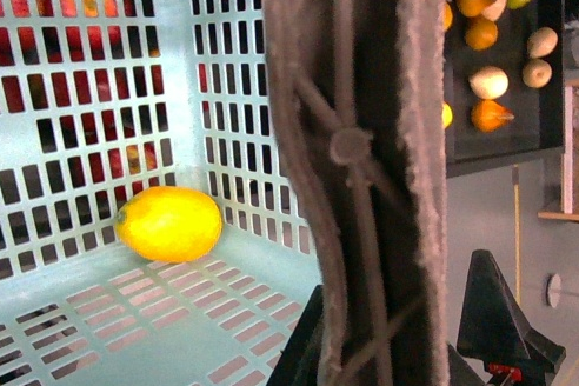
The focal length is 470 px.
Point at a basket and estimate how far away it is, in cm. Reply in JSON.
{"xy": [101, 75], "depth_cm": 31.8}
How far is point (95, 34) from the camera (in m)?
0.30
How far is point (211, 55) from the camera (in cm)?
33.4
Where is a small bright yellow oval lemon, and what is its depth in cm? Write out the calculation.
Pixel: (172, 225)
Endpoints: (115, 220), (221, 228)
Size in pixels = √((221 − 115)² + (228 − 220)²) = 106 px
Physical size ≈ 7.4 cm
Depth = focal length × physical size / size in pixels = 470 × 7.4 / 106 = 32.8 cm
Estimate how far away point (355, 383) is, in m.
0.07
